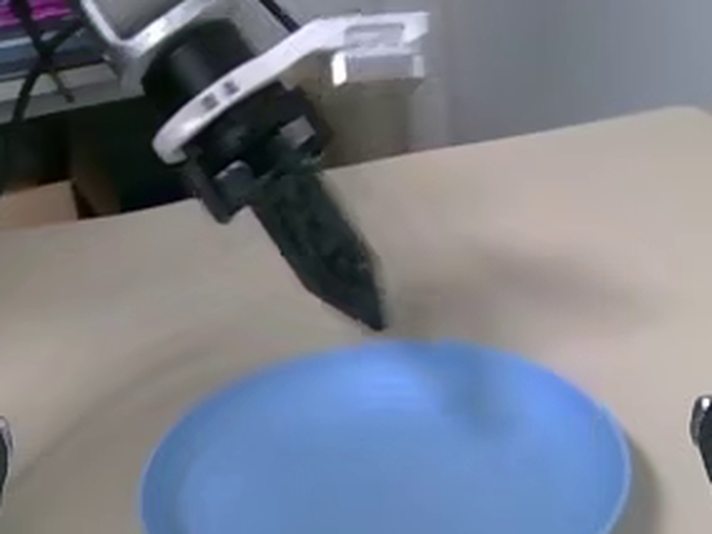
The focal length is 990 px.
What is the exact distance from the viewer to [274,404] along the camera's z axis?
44.7cm

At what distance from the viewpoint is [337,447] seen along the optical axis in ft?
1.393

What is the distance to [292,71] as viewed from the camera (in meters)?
0.413

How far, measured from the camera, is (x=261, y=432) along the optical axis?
43.5cm

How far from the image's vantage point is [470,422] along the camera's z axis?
0.430 m

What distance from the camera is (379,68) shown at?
0.424 metres

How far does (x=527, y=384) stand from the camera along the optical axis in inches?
17.30

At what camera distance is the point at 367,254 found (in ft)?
1.486

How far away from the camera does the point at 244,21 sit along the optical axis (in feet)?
1.453
